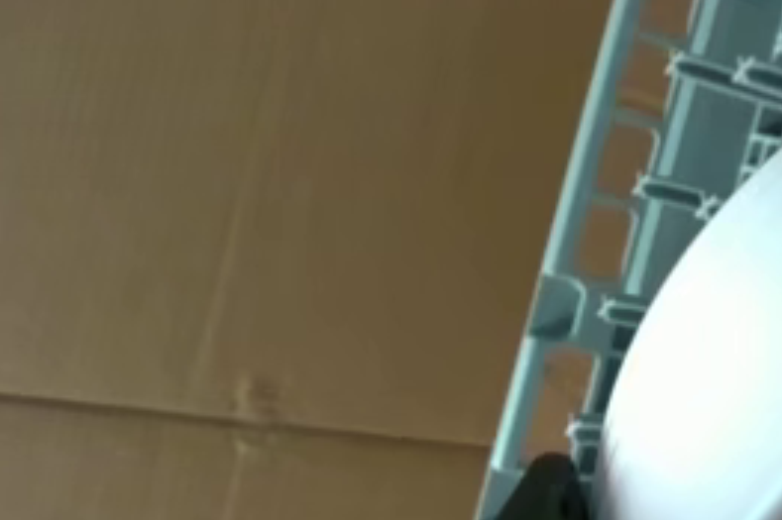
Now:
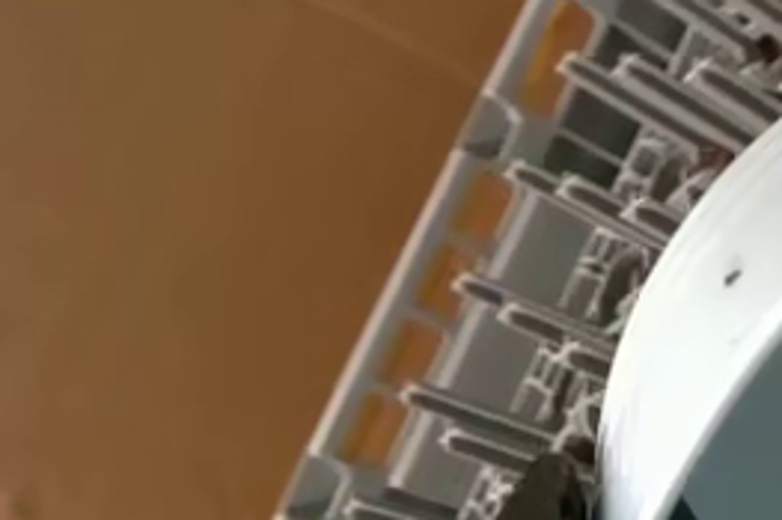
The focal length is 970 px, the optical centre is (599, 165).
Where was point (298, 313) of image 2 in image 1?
[479, 168]
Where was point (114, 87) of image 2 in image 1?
out of view
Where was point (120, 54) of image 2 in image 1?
out of view
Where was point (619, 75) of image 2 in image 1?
out of view
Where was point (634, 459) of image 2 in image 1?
on the gripper
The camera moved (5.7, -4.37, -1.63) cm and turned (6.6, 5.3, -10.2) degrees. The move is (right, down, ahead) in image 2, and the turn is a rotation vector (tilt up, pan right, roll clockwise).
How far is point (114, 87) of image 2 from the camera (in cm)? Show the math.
Match in image 1: out of view, so can't triangulate
Estimated depth: about 57.6 cm
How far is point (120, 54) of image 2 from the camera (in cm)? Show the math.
Match in image 1: out of view, so can't triangulate
Estimated depth: about 57.6 cm
